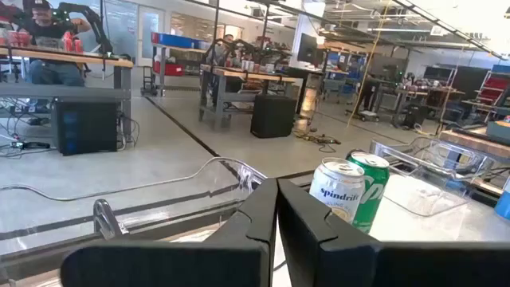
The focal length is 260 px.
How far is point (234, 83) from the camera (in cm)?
376.5
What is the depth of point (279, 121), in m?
3.77
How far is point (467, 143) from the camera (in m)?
1.48
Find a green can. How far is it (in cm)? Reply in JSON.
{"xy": [374, 164], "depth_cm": 37.4}
